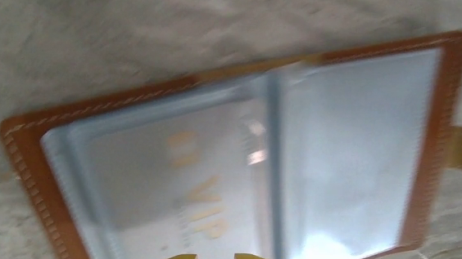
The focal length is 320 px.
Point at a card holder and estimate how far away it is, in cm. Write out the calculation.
Position in the image: (328, 178)
Edges: (46, 231), (449, 136)
Apparent size = √((449 - 46)² + (231 - 136)²) = 414 px
Real size ≈ 17.0 cm
Distance = focal length · real size / apparent size = 320 · 17.0 / 414 = 13.1 cm
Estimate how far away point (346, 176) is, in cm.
13.3
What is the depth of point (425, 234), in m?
0.183
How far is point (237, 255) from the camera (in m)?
0.087
